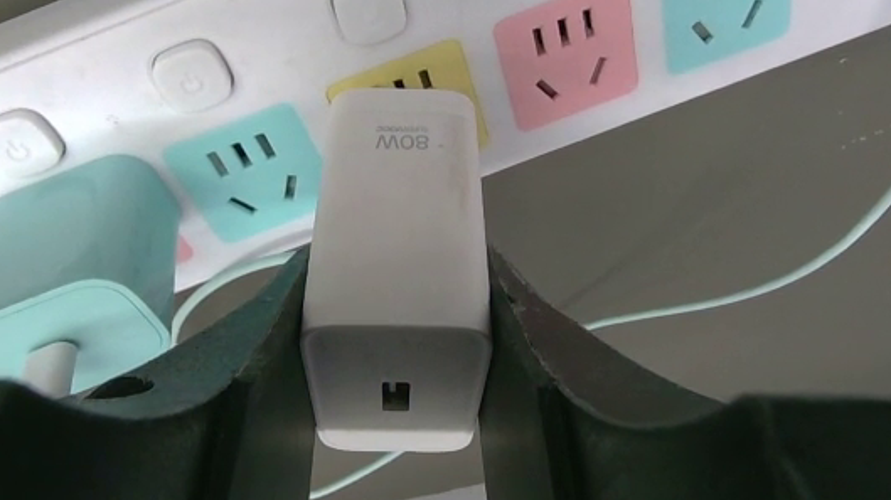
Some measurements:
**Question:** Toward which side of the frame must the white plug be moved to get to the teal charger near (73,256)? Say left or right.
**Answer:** left

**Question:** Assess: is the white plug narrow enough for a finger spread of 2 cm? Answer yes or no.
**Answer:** no

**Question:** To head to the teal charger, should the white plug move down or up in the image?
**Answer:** up

